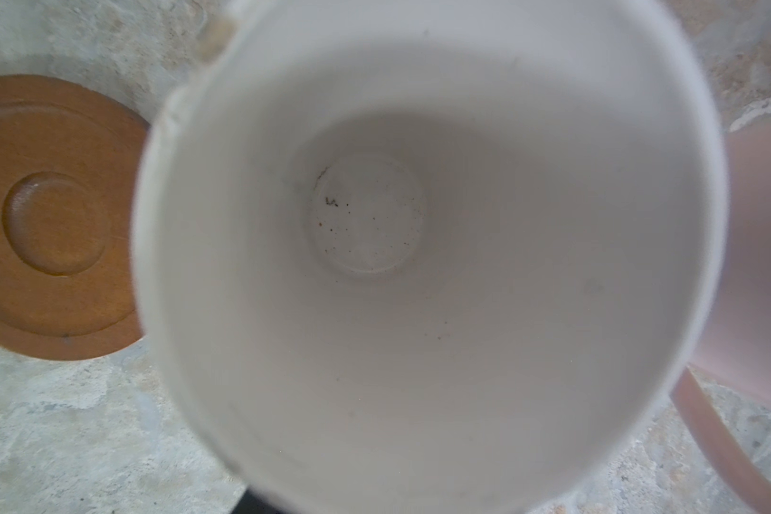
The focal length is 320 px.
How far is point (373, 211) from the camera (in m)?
0.144
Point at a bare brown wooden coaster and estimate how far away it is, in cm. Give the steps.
Location: (31, 220)
Edge pixels: (28, 355), (36, 76)
Size in pixels = √((36 - 28)² + (355 - 76)²) = 279 px
Actual size ≈ 11.0 cm
Depth = focal length · actual size / size in pixels = 320 · 11.0 / 279 = 12.6 cm
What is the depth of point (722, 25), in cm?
16.1
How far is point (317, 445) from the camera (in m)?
0.055
